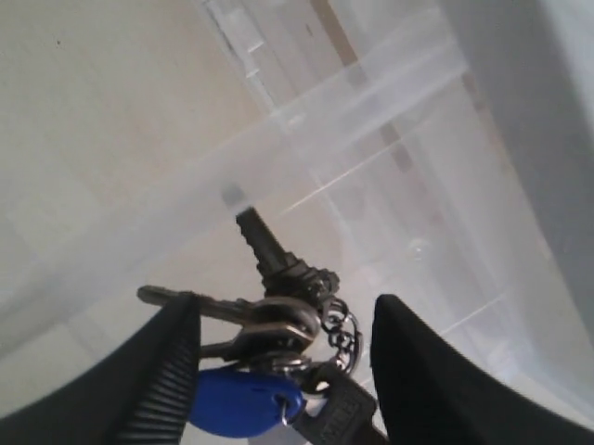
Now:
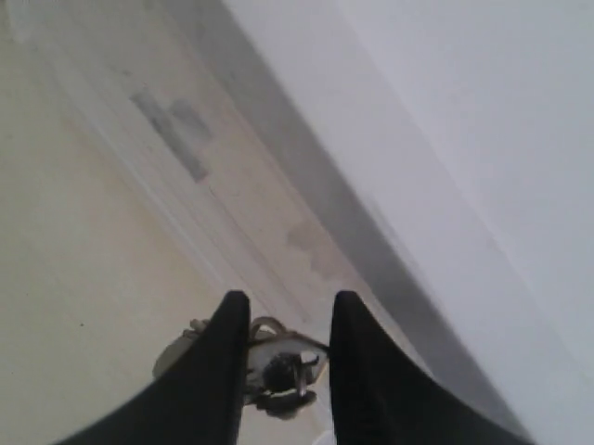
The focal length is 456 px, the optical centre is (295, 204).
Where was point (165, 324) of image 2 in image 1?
[150, 64]
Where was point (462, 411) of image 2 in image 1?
on the gripper
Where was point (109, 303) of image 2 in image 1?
[84, 24]
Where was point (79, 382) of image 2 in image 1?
[52, 105]
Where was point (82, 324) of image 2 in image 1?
[54, 42]
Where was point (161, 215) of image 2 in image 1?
out of view
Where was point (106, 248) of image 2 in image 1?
out of view
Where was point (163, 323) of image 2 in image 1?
[148, 61]
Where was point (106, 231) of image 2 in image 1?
out of view
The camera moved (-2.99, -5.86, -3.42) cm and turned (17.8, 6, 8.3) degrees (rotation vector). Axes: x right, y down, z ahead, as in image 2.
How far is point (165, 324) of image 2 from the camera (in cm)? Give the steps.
Same point in image 1: (150, 64)
Lens distortion: small
Without the rotation = (150, 64) rotated by (-17.8, -6, -8.3) degrees = (93, 232)
Shift in y = 232 − 324 = -92 px
Pixels from centre = 232 − 204 = 28 px
Depth = (focal length × move down − pixels from centre × move ahead) ÷ shift = (456 × (-5.86) − 28 × (-3.42)) ÷ (-92) = (-2672.16 − (-95.76)) ÷ (-92) = -2576.4 ÷ (-92) = 28.0 cm
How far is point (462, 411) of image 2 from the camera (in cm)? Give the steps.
Same point in image 1: it moves with the camera, so can't triangulate
Depth ≈ 6.9 cm
